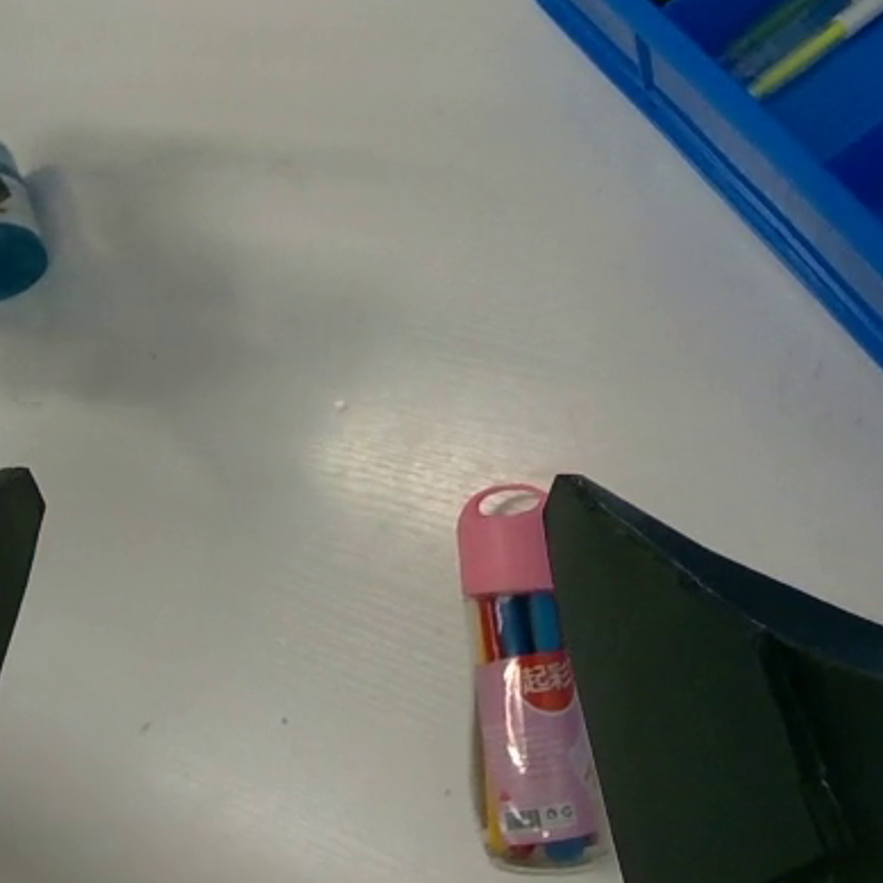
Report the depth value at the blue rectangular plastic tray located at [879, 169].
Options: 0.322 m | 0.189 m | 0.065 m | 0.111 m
0.322 m

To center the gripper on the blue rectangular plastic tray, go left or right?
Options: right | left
right

